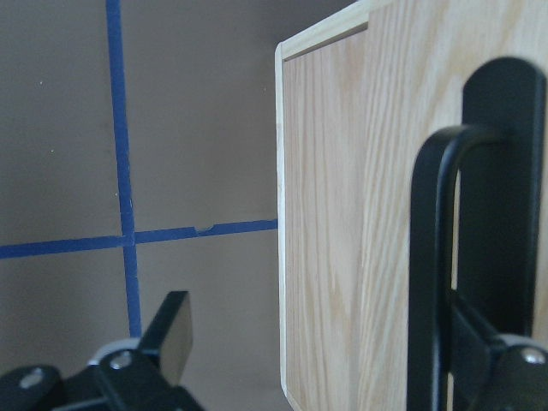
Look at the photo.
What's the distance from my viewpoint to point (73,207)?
Approx. 31 cm
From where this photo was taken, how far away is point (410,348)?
Approx. 14 cm
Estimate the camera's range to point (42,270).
Approx. 31 cm
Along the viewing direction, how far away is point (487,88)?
Approx. 15 cm
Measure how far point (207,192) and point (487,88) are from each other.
Approx. 24 cm
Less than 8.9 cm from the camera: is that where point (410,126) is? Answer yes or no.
No
